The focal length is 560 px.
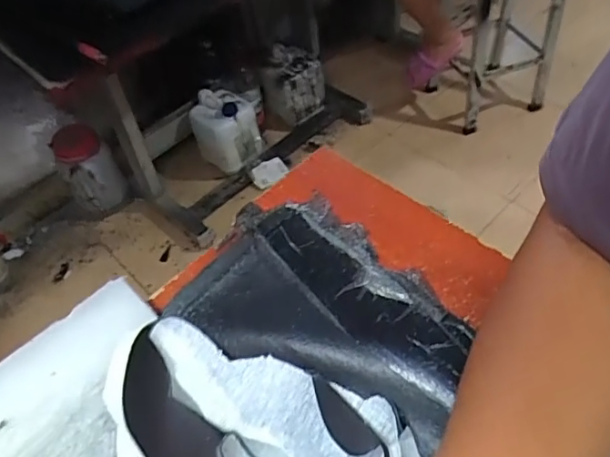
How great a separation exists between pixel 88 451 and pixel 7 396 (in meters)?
0.069

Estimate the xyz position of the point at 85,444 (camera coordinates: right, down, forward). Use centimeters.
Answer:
(-13.3, 13.0, 33.6)

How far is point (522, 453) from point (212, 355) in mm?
193

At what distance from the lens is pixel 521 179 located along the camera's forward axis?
1686 mm

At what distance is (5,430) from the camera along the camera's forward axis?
0.343 m

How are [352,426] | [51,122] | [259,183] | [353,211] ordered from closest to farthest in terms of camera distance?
[352,426] < [353,211] < [51,122] < [259,183]

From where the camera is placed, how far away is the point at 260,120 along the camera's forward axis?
1.853 m

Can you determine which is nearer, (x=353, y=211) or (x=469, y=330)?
(x=469, y=330)

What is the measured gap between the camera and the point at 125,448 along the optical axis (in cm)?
32.8

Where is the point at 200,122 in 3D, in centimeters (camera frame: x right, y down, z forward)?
(-32.0, -32.5, 171.7)

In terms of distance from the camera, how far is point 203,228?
1.725 meters

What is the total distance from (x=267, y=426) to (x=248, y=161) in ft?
5.076

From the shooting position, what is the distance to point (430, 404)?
355 mm

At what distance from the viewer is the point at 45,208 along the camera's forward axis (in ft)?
5.731

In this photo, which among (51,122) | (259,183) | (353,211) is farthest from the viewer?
(259,183)

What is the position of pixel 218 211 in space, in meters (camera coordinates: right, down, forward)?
(-0.273, -0.053, 1.753)

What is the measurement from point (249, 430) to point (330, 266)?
0.140 m

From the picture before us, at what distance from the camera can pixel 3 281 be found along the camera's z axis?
5.546 feet

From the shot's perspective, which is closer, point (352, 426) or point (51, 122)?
point (352, 426)

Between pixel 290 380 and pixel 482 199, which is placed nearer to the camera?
pixel 290 380

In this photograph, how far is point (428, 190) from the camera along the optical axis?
67.06 inches

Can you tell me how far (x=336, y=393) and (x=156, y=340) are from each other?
0.122 meters

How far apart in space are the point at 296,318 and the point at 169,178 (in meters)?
1.498
